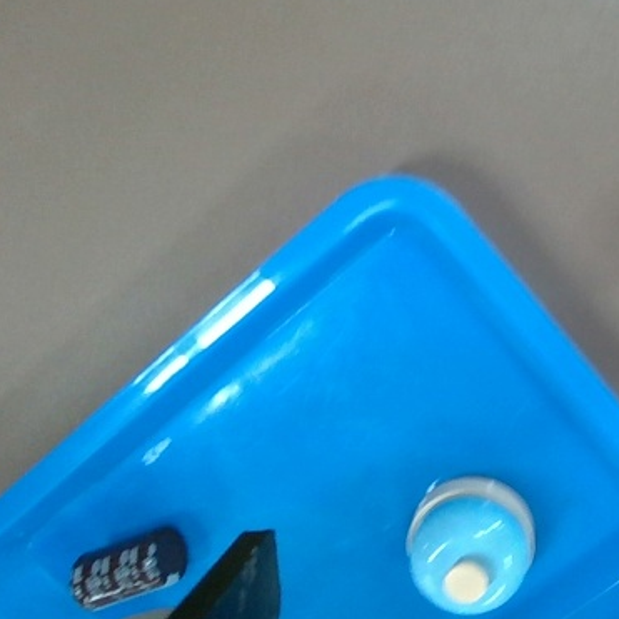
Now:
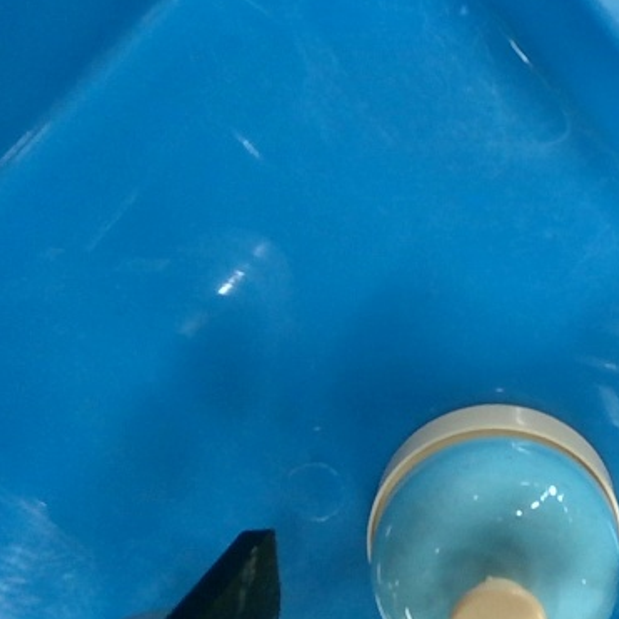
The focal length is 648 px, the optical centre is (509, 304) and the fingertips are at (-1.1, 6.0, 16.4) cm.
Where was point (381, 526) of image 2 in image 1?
[416, 534]
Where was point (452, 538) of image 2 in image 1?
[449, 541]
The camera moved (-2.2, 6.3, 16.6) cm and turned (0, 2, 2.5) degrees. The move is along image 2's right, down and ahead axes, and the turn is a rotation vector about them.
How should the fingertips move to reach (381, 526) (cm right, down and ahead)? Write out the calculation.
Match in image 1: (416, 534)
Lens distortion: small
With the camera's turn undone = (416, 534) rotated by (0, -2, -2.5) degrees = (403, 540)
Shift in x = 403 − 381 = 22 px
Pixels from centre = 403 − 509 = -106 px
Depth = (focal length × move right − pixels from centre × move ahead) / shift = (648 × (-2.2) − (-106) × 16.6) / 22 = (-1425.6 − (-1759.6)) / 22 = 334 / 22 = 15.2 cm
Right of the camera = (x − centre x) × depth / focal length = (381 − 509) × 15.2 / 648 = -3.0 cm
Down from the camera = (y − centre y) × depth / focal length = (526 − 304) × 15.2 / 648 = 5.2 cm
From the fingertips = (right, down, depth) − fingertips = (-3.0, 5.2, 15.2) − (-1.1, 6.0, 16.4) = (-1.9, -0.8, -1.2) cm
If I closed now, would that point be between the fingertips? yes
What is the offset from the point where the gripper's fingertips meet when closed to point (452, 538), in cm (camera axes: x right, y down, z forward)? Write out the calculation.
Match in image 1: (449, 541)
Lens distortion: small, but the parallax is too slight for a reliable depth
Depth ≈ 13.8 cm
Right of the camera = (x − centre x) × depth / focal length = (452 − 509) × 13.8 / 648 = -1.2 cm
Down from the camera = (y − centre y) × depth / focal length = (538 − 304) × 13.8 / 648 = 5.0 cm
From the fingertips = (right, down, depth) − fingertips = (-1.2, 5.0, 13.8) − (-1.1, 6.0, 16.4) = (-0.1, -1.0, -2.6) cm
If I closed now, would that point be between the fingertips? maybe
